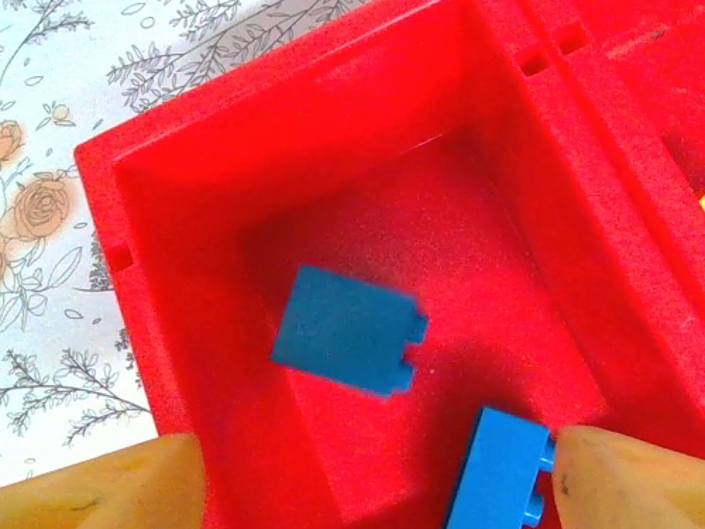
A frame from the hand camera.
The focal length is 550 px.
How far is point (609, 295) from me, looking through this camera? 130mm
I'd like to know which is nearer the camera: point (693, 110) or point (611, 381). point (611, 381)
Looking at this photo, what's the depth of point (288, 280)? 208mm
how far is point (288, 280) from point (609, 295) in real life 116mm
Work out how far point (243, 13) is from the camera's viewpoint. 238mm
